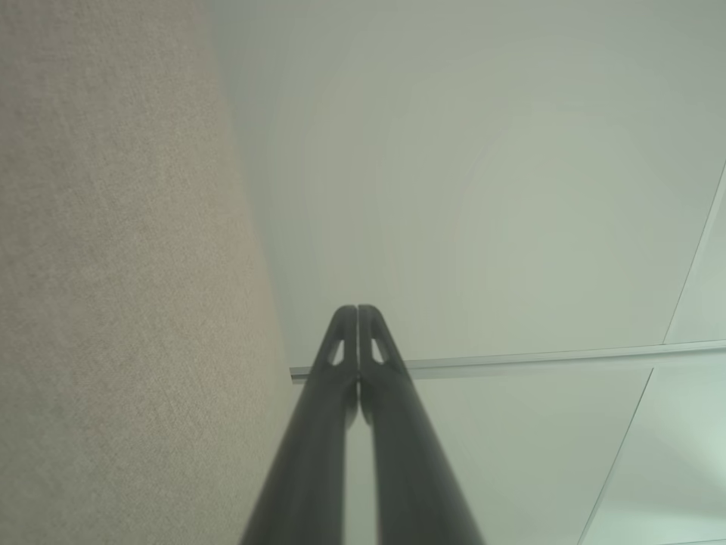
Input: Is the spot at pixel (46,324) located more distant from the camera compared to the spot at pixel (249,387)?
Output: No.
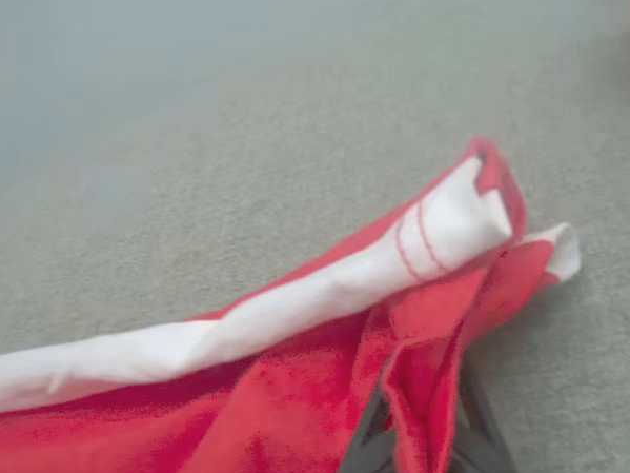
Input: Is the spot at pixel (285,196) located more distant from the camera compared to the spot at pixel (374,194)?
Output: Yes.
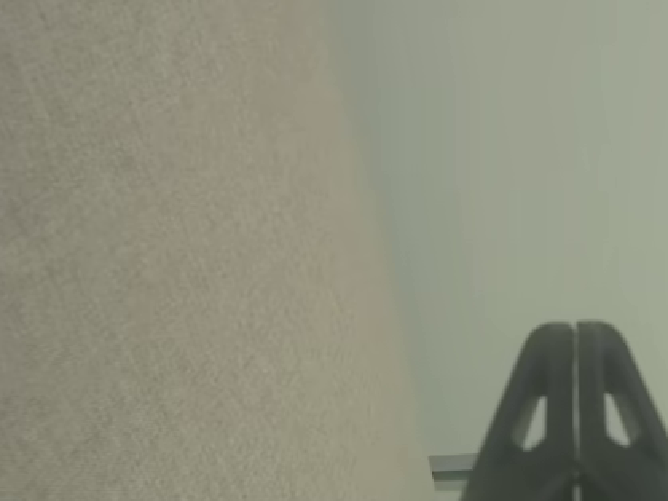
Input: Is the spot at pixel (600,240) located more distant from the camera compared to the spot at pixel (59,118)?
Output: Yes.
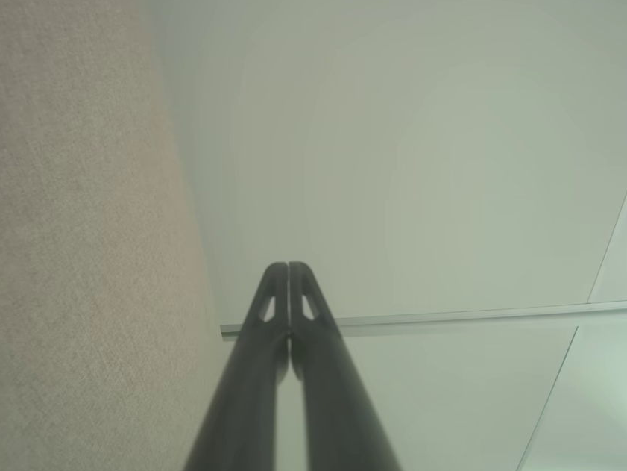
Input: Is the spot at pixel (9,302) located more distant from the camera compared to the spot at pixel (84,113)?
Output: No.
